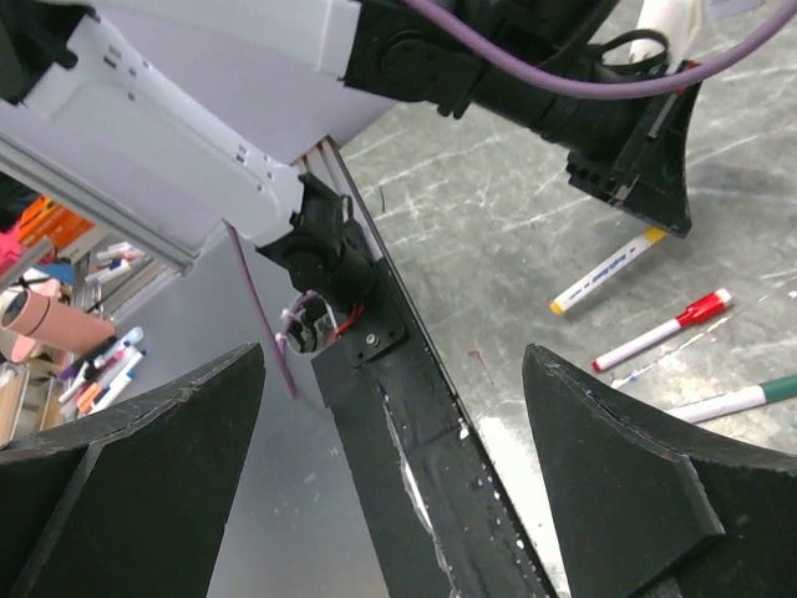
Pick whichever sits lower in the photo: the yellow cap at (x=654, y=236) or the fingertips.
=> the fingertips
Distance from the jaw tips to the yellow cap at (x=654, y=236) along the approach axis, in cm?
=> 21.6
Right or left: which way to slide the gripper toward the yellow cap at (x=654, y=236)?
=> right
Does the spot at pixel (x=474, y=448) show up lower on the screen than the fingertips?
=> yes
